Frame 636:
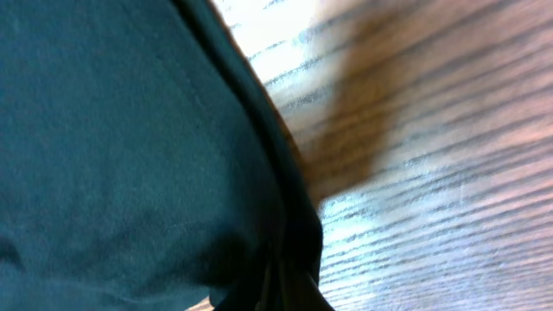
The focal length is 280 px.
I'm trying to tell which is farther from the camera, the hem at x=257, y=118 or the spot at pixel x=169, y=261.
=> The spot at pixel x=169, y=261
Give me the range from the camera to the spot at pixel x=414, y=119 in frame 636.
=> About 8.2 centimetres
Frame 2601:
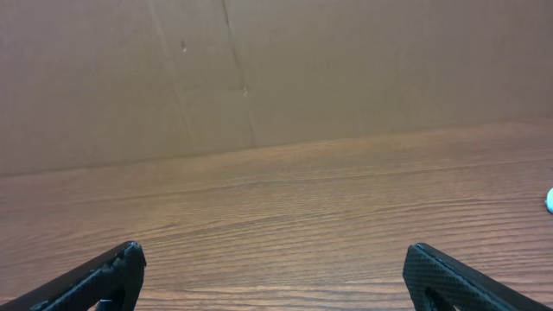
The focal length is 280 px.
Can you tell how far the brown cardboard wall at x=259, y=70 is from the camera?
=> About 57.1 centimetres
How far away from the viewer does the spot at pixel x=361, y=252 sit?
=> About 32.5 centimetres
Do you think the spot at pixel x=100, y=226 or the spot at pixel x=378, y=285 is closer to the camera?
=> The spot at pixel x=378, y=285
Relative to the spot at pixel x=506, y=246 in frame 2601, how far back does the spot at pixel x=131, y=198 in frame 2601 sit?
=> About 23.1 centimetres
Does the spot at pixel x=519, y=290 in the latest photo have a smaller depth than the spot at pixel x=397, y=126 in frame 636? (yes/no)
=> No
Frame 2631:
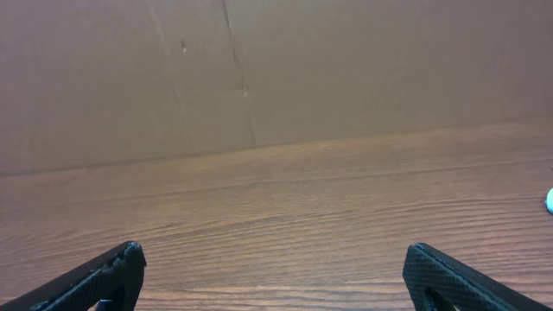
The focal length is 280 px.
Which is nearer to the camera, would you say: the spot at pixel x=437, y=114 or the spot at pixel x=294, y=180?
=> The spot at pixel x=294, y=180
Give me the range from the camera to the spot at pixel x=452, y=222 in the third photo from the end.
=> About 9.4 centimetres
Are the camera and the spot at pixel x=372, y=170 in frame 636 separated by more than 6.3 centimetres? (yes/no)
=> Yes
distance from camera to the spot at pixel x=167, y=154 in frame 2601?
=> About 67.7 centimetres
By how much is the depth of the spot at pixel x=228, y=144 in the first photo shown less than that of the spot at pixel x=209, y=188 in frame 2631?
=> 42.3 centimetres
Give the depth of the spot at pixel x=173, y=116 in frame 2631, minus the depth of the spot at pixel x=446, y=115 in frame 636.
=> 55.2 centimetres
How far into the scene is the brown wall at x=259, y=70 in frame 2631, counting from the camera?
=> About 57.1 centimetres
